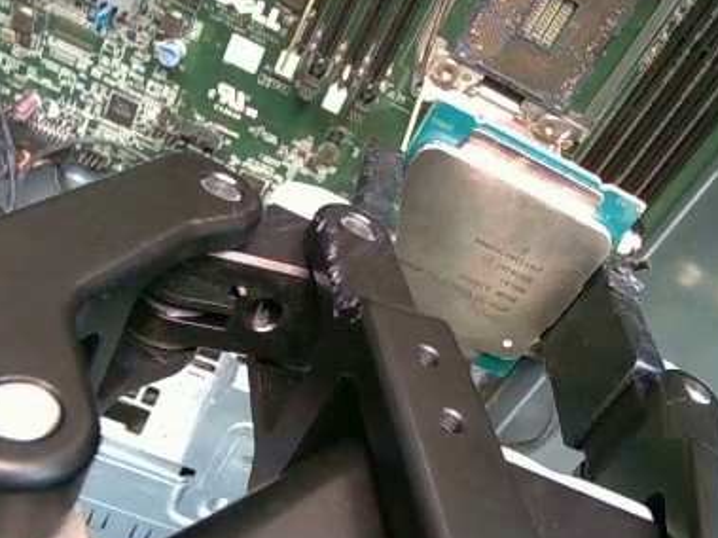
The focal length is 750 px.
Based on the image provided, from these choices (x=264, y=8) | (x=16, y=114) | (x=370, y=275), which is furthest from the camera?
(x=16, y=114)

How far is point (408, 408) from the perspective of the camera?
0.249ft

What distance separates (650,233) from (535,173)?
20.3 cm

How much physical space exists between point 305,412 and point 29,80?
0.266 m

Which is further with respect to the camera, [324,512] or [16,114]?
[16,114]

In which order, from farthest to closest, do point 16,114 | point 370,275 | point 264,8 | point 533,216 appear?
1. point 16,114
2. point 264,8
3. point 533,216
4. point 370,275

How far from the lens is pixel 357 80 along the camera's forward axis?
0.292m

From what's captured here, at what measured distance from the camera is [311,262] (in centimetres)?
10.7

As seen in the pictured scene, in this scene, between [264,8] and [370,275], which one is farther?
[264,8]

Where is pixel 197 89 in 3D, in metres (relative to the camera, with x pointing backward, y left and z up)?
(-0.307, 0.063, 0.071)

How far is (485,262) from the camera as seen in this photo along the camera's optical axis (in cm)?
14.4

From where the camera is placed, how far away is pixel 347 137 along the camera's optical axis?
1.019ft

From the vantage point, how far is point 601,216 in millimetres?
140

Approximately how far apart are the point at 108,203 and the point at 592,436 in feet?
0.274

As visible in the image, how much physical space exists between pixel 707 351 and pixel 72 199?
22.8 cm

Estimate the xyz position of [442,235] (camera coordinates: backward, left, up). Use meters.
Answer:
(-0.142, -0.016, 0.006)

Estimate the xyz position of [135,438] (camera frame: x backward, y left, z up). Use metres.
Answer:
(-0.311, 0.090, -0.069)

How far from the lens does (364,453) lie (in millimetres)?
78

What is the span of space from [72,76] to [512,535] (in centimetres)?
29.1

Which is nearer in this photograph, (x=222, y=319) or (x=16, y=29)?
(x=222, y=319)

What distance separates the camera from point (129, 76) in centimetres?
30.7

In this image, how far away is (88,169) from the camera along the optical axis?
0.333m
